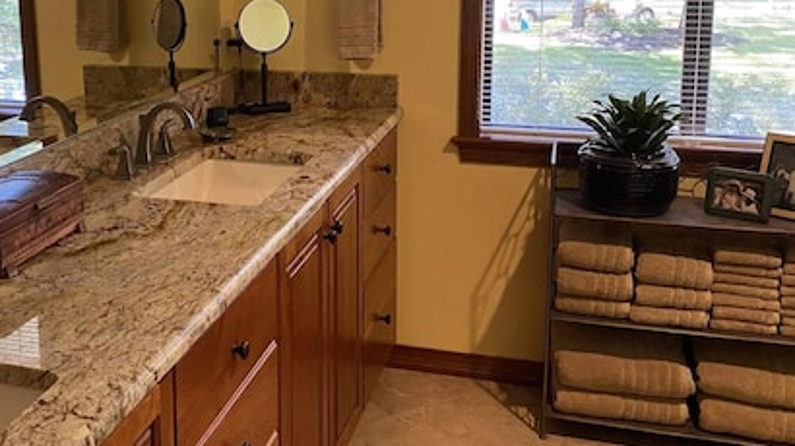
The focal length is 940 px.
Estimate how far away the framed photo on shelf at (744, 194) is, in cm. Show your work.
Opposite edges: (705, 185), (775, 197)
Physical size ~ 20.0 cm
Apparent size = sqrt((775 - 705)**2 + (197 - 185)**2) = 71 px
Depth = focal length * physical size / apparent size = 940 * 20.0 / 71 = 264.8 cm
